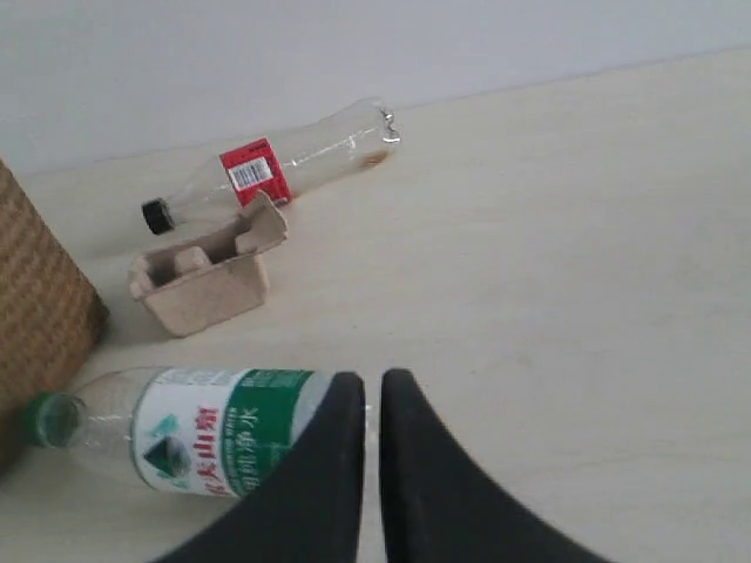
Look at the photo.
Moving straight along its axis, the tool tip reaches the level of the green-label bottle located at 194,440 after 132 millimeters.
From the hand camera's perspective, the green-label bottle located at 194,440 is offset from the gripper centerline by 110 millimeters down.
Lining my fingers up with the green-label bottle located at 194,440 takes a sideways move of 85 millimeters left.
